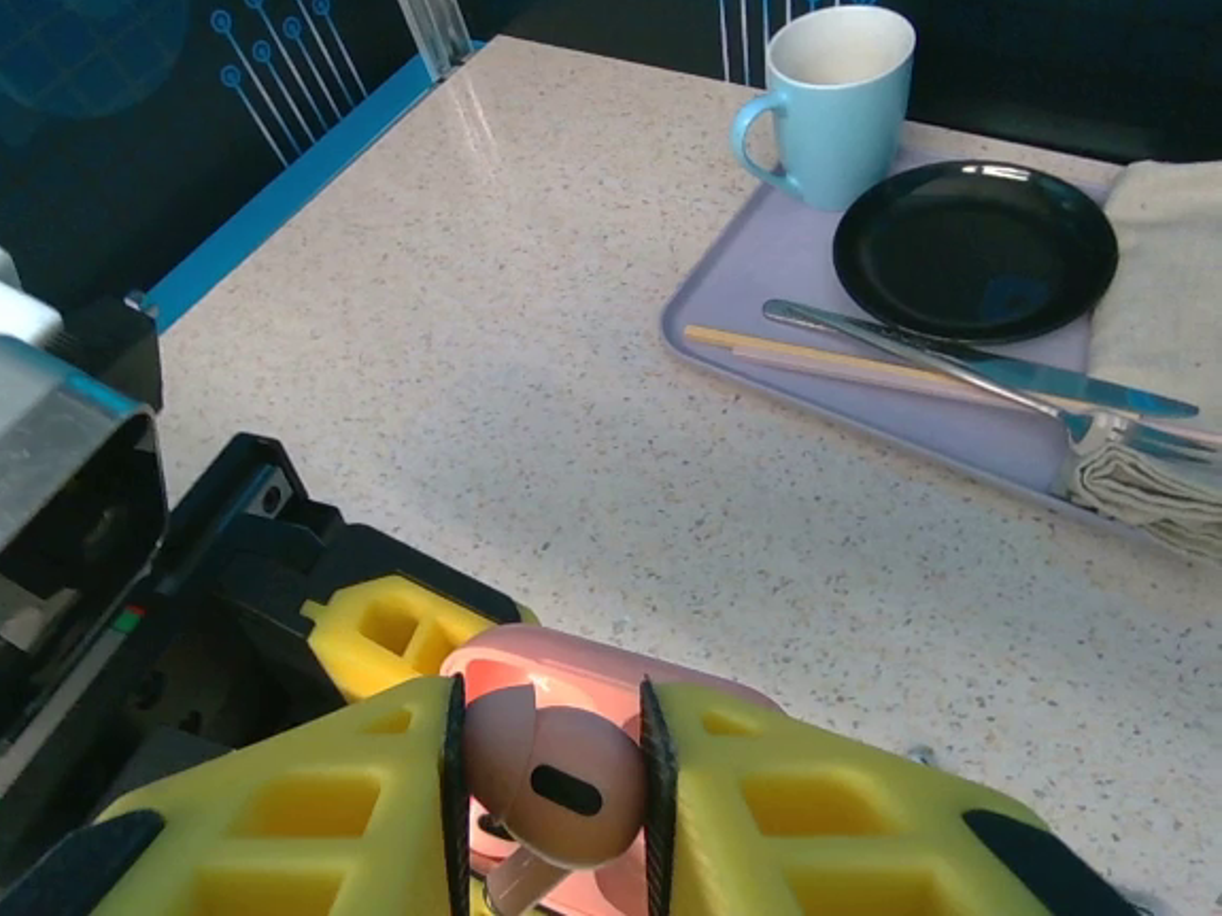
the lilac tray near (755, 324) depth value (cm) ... 51.2
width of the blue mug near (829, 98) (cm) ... 9.2
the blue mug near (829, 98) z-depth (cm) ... 47.1
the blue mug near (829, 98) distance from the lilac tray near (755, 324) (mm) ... 135
